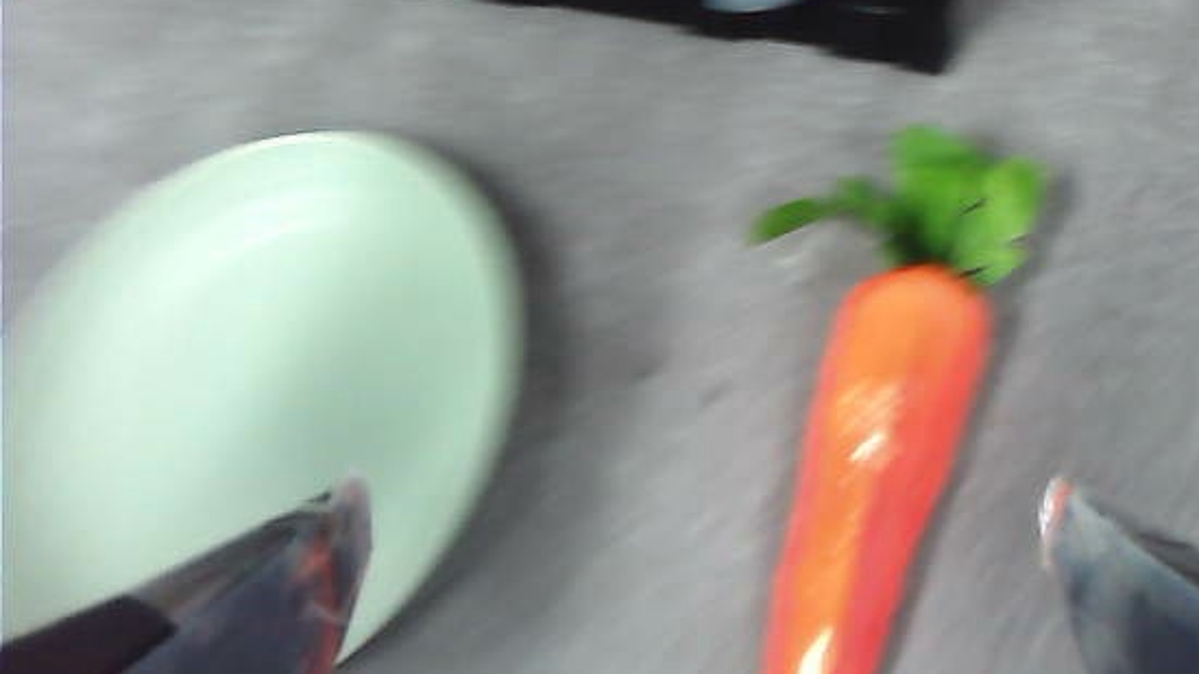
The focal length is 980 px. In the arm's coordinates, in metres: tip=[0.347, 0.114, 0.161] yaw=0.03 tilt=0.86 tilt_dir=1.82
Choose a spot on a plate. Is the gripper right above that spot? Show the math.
Plate: at (243, 365)
Going straight down, the gripper lands at: (831, 644)
Gap right in the picture ~ -0.209 m
Gap up in the picture ~ 0.104 m
Picture right, in the arm's axes = (cos(yaw), sin(yaw)) = (cos(0.03), sin(0.03)) = (1.000, 0.030)
Picture up, in the arm's axes = (-sin(yaw), cos(yaw)) = (-0.030, 1.000)
Move = gap right * picture right + gap up * picture up = -0.209 * (1.000, 0.030) + 0.104 * (-0.030, 1.000) = (-0.212, 0.098) m
New position = tip + move = (0.347, 0.114) + (-0.212, 0.098) = (0.135, 0.212) m
Distance to move = sqrt((-0.212)**2 + 0.098**2) = 0.234 m
Lined up (within 0.02 m)? 0.234 >= 0.02, so no
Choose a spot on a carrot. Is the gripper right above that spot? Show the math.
Carrot: at (873, 476)
Going straight down, the gripper lands at: (831, 644)
Gap right in the picture ~ 0.013 m
Gap up in the picture ~ 0.040 m
Picture right, in the arm's axes = (cos(yaw), sin(yaw)) = (cos(0.03), sin(0.03)) = (1.000, 0.030)
Picture up, in the arm's axes = (-sin(yaw), cos(yaw)) = (-0.030, 1.000)
Move = gap right * picture right + gap up * picture up = 0.013 * (1.000, 0.030) + 0.040 * (-0.030, 1.000) = (0.012, 0.040) m
New position = tip + move = (0.347, 0.114) + (0.012, 0.040) = (0.359, 0.154) m
Distance to move = sqrt(0.012**2 + 0.040**2) = 0.042 m
Lined up (within 0.02 m)? 0.042 >= 0.02, so no
